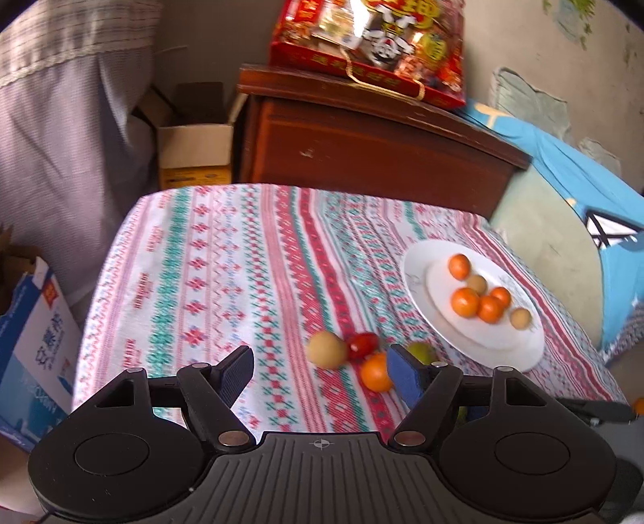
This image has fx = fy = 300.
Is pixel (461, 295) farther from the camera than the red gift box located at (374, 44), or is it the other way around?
the red gift box located at (374, 44)
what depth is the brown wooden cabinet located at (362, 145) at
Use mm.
about 362mm
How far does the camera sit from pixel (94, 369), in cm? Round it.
about 16cm
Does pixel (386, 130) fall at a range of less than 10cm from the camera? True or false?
false
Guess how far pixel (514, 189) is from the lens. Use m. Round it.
about 0.47m
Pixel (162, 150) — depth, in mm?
about 402mm
